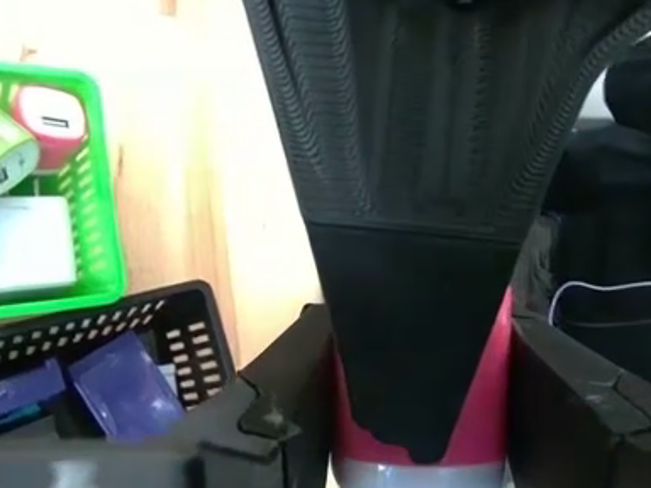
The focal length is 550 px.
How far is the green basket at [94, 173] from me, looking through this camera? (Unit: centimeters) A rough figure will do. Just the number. 27
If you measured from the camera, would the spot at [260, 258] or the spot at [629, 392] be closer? spot at [629, 392]
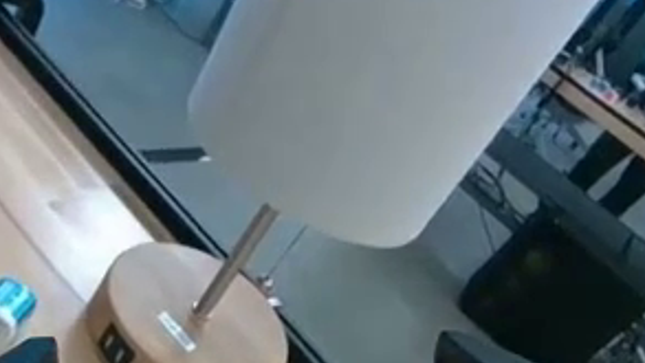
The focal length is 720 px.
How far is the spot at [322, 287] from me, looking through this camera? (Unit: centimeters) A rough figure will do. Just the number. 251
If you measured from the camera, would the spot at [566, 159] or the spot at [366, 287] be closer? spot at [366, 287]
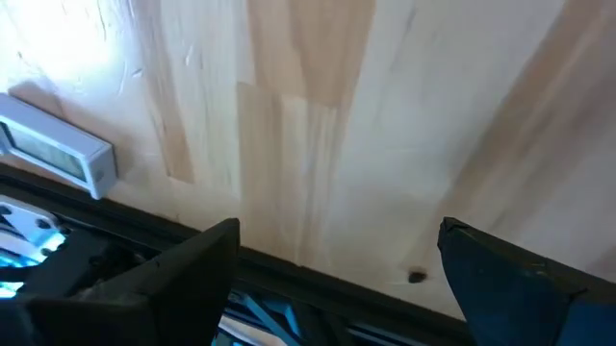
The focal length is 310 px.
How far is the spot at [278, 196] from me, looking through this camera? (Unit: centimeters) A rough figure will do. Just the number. 15
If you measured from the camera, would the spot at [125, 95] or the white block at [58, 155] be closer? spot at [125, 95]
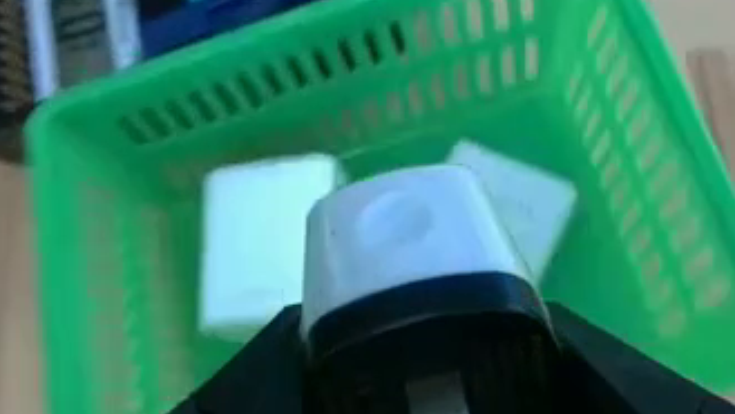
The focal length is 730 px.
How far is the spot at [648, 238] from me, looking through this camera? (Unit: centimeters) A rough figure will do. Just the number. 18
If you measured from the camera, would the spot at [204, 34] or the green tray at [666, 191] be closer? green tray at [666, 191]
